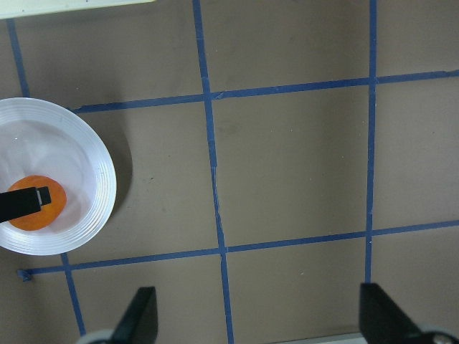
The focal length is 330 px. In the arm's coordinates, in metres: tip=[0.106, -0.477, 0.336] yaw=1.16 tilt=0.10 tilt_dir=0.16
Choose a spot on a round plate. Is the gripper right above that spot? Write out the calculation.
Round plate: at (46, 141)
Spot straight below the gripper: (226, 166)
Gap right in the picture ≈ -0.247 m
Gap up in the picture ≈ 0.045 m
Picture right, in the arm's axes = (cos(yaw), sin(yaw)) = (cos(1.16), sin(1.16)) = (0.399, 0.917)
Picture up, in the arm's axes = (-sin(yaw), cos(yaw)) = (-0.917, 0.399)
Move = gap right × picture right + gap up × picture up = -0.247 × (0.399, 0.917) + 0.045 × (-0.917, 0.399) = (-0.140, -0.209) m
New position = tip + move = (0.106, -0.477) + (-0.140, -0.209) = (-0.034, -0.686) m
Distance to move = √((-0.140)² + (-0.209)²) = 0.252 m
Lined up (within 0.02 m)? 0.252 ≥ 0.02, so no
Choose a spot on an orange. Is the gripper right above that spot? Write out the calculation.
Orange: at (34, 221)
Spot straight below the gripper: (226, 166)
Gap right in the picture ≈ -0.252 m
Gap up in the picture ≈ -0.053 m
Picture right, in the arm's axes = (cos(yaw), sin(yaw)) = (cos(1.16), sin(1.16)) = (0.399, 0.917)
Picture up, in the arm's axes = (-sin(yaw), cos(yaw)) = (-0.917, 0.399)
Move = gap right × picture right + gap up × picture up = -0.252 × (0.399, 0.917) + (-0.053) × (-0.917, 0.399) = (-0.052, -0.252) m
New position = tip + move = (0.106, -0.477) + (-0.052, -0.252) = (0.054, -0.729) m
Distance to move = √((-0.052)² + (-0.252)²) = 0.257 m
Lined up (within 0.02 m)? 0.257 ≥ 0.02, so no
